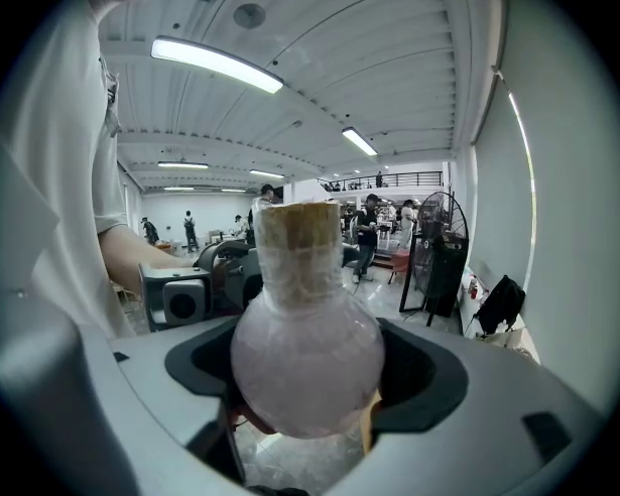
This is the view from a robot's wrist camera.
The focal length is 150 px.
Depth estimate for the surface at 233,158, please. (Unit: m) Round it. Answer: Roughly 3.7 m
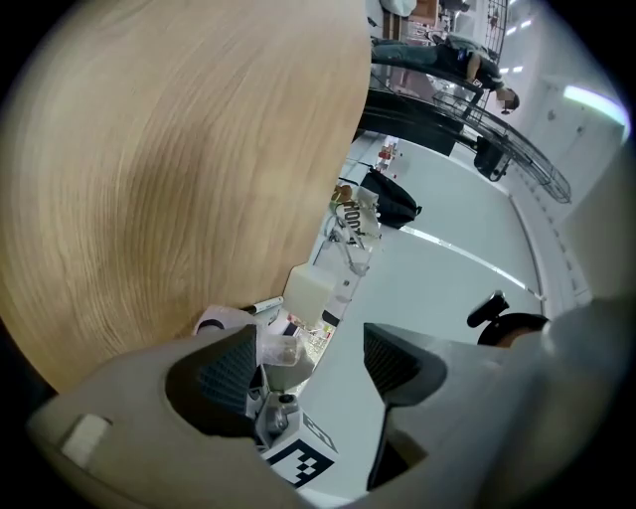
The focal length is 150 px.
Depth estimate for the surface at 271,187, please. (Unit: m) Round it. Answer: Roughly 0.2 m
